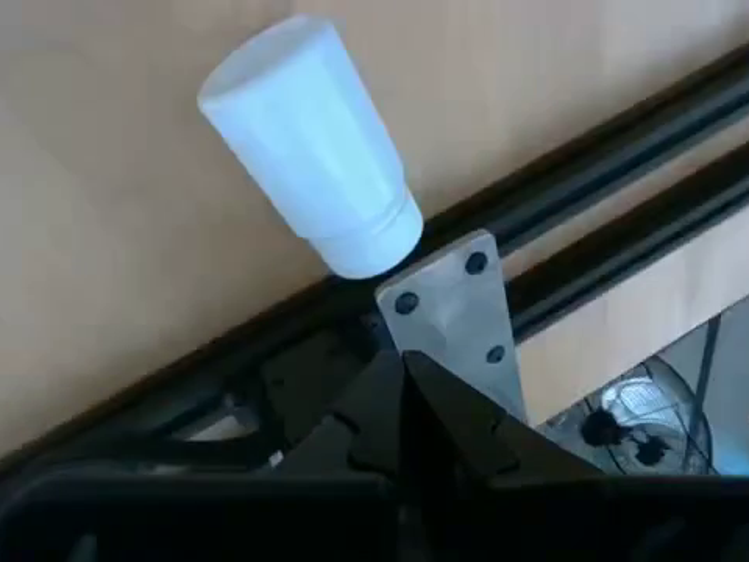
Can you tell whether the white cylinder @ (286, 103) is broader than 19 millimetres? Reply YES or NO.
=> YES
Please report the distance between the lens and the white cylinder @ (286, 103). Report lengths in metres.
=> It's 0.124 metres away.
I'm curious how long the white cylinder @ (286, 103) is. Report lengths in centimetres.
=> close to 7.8 centimetres
